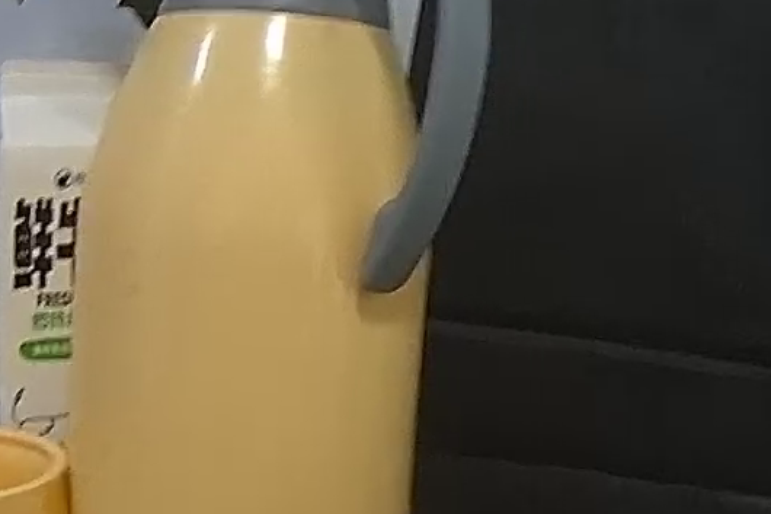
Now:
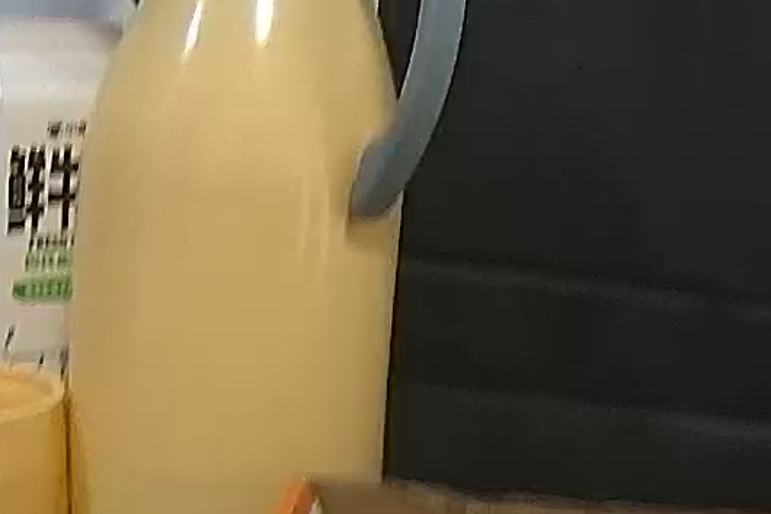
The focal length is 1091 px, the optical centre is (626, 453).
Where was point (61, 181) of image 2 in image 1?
[70, 235]
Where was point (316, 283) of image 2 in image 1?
[326, 359]
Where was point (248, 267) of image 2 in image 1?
[250, 341]
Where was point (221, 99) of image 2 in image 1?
[221, 156]
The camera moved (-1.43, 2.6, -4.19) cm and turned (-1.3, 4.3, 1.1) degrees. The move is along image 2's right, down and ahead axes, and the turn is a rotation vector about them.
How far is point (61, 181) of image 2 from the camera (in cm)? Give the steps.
Same point in image 1: (70, 235)
Lens distortion: too large to triangulate
Depth by eye ≈ 44.3 cm
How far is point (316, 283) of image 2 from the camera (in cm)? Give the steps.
Same point in image 1: (326, 359)
Lens distortion: too large to triangulate
Depth by eye ≈ 39.8 cm
